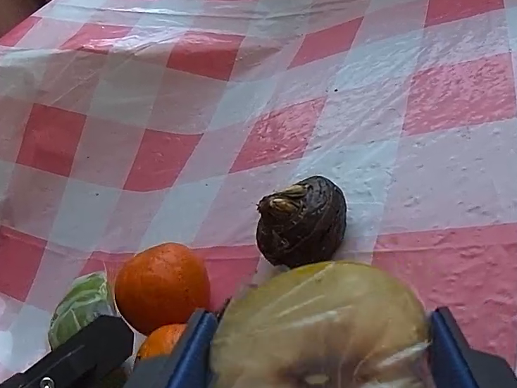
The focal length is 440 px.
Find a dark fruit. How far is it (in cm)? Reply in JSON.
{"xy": [299, 228], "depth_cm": 16.5}
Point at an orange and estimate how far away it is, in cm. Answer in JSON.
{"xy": [163, 282], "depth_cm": 16.5}
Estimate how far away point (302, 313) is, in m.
0.110
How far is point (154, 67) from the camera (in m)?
0.336
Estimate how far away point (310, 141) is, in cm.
23.8
